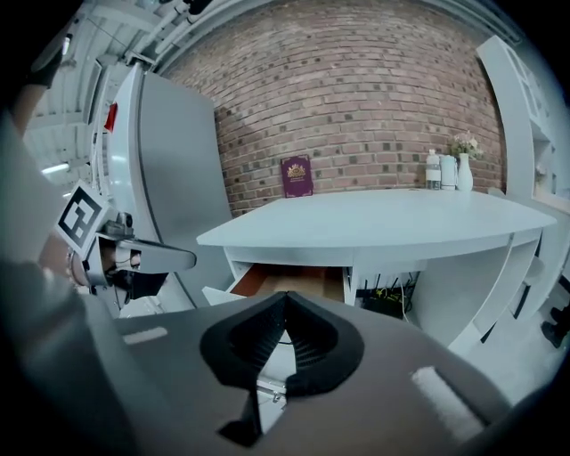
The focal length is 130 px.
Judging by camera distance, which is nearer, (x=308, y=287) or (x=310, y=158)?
(x=308, y=287)

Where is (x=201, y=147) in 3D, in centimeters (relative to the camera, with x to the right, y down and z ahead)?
(-47.2, -43.6, 61.3)

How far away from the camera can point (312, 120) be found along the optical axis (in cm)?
60.3

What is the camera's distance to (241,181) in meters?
0.837

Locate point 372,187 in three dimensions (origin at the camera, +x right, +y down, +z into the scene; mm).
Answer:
(457, -204, 633)

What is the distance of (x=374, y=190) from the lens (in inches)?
24.81

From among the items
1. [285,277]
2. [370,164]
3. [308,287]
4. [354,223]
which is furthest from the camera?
[370,164]

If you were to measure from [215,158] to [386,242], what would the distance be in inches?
36.44

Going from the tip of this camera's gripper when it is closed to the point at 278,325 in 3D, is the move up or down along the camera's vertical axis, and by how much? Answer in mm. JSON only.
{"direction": "down", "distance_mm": 24}

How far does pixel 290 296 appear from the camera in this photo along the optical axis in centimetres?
9.4

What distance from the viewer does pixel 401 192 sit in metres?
0.480

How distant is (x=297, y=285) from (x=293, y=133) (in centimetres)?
74.3

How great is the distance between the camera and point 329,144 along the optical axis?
625mm

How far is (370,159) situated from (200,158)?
2.966ft

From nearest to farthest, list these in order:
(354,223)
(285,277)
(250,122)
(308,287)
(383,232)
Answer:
(383,232) < (354,223) < (308,287) < (285,277) < (250,122)

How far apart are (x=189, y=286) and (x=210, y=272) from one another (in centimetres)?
14.9

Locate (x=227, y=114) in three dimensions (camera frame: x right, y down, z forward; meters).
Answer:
(-0.394, -0.742, 0.702)

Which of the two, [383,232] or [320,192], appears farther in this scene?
[320,192]

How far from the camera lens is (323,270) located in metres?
0.476

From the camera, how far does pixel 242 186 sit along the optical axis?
849 mm

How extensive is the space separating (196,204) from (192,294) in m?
0.445

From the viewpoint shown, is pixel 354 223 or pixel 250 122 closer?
pixel 354 223

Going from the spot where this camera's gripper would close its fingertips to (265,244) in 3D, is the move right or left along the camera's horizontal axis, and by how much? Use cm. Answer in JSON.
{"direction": "left", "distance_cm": 2.6}

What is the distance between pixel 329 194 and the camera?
66.3cm

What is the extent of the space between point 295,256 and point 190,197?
1.974ft

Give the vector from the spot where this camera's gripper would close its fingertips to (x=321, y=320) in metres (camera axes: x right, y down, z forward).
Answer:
(0.026, -0.001, -0.043)

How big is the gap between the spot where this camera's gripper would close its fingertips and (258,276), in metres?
0.362
